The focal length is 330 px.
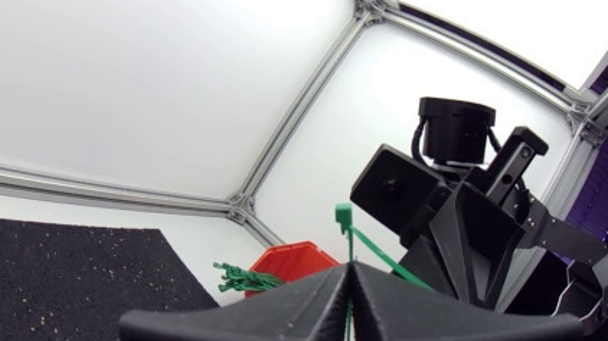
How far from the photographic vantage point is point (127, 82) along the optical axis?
0.55 metres

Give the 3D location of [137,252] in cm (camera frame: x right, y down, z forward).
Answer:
(-30.3, 14.2, 52.2)

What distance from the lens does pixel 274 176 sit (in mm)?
988

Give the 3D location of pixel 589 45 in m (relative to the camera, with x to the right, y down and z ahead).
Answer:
(0.541, -0.256, 0.417)

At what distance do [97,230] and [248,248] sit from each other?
0.43 meters

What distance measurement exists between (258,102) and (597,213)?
257.0cm

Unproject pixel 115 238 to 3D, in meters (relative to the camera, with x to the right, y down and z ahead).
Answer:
(-0.344, 0.117, 0.514)

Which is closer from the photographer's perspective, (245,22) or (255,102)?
(245,22)

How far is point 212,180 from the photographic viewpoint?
2.924 feet

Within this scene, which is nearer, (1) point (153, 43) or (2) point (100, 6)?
(2) point (100, 6)

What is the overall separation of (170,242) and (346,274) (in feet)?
2.10

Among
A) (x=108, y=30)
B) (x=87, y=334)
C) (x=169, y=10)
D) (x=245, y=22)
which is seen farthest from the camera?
(x=245, y=22)

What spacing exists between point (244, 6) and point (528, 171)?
30.41 inches

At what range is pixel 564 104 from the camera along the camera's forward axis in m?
0.61

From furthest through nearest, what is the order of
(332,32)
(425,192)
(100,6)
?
(332,32) → (100,6) → (425,192)

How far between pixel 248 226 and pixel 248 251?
136 mm

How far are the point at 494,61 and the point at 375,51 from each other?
347 mm

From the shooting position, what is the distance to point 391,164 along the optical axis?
203 mm

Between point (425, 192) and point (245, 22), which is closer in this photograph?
point (425, 192)

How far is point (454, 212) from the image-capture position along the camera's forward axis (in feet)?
0.49

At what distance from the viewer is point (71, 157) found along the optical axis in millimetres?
522

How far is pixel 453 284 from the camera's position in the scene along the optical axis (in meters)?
0.12

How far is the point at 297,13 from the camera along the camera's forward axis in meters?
0.77
